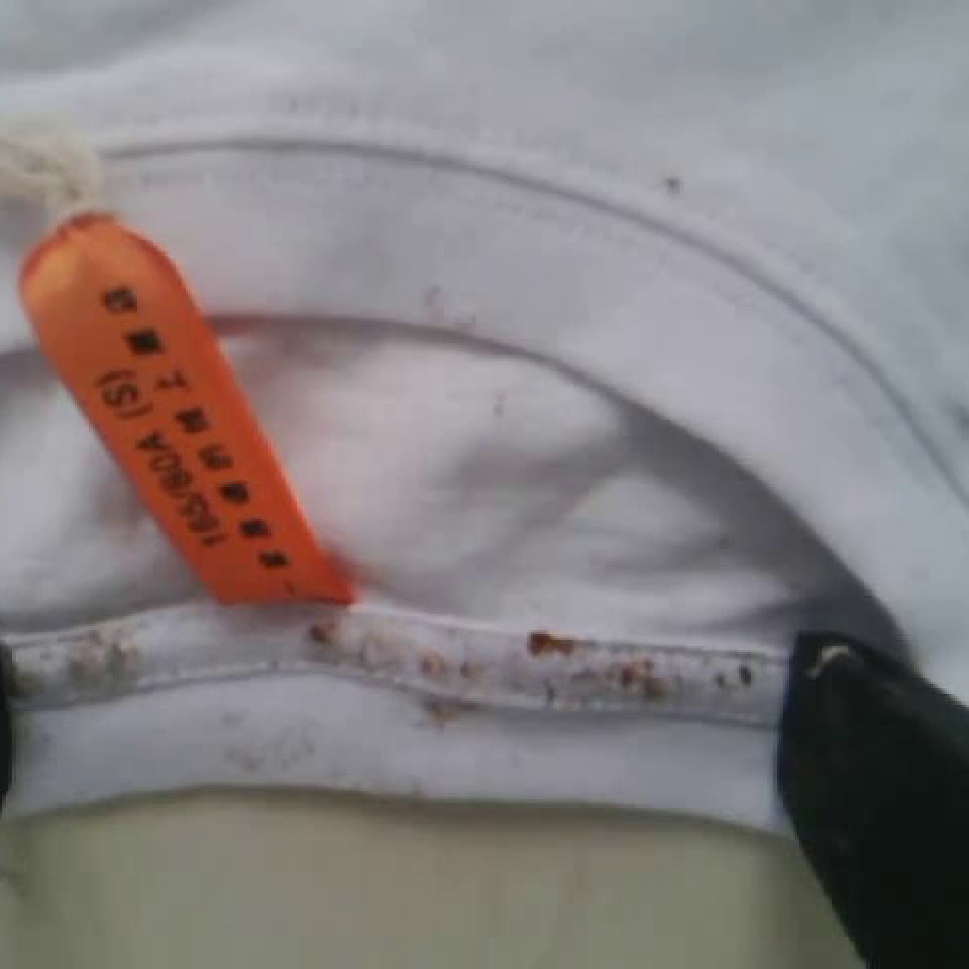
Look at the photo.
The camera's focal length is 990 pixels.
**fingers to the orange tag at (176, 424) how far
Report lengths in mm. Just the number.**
45

